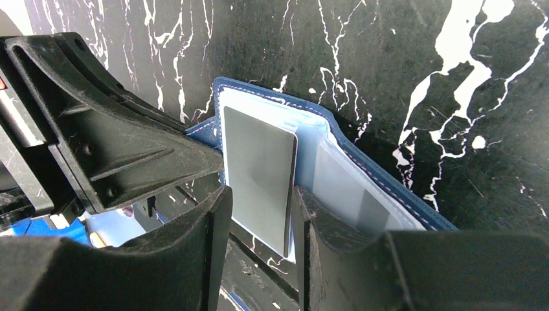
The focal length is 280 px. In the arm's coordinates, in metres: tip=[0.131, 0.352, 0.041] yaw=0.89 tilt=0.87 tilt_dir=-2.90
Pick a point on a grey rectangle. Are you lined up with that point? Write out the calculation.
Grey rectangle: pixel (259, 148)
Where the gripper would land, going straight down: (272, 185)
Gap right in the image ~ -0.009 m
Gap up in the image ~ 0.020 m
Image right, in the arm's axes = (cos(yaw), sin(yaw)) = (cos(0.89), sin(0.89)) = (0.629, 0.777)
Image up, in the arm's axes = (-sin(yaw), cos(yaw)) = (-0.777, 0.629)
Move = gap right * image right + gap up * image up = -0.009 * (0.629, 0.777) + 0.020 * (-0.777, 0.629) = (-0.021, 0.006) m
New position = tip + move = (0.131, 0.352) + (-0.021, 0.006) = (0.110, 0.358) m
Distance to move = sqrt((-0.021)**2 + 0.006**2) = 0.022 m
Lined up (within 0.02 m)? 0.022 >= 0.02, so no
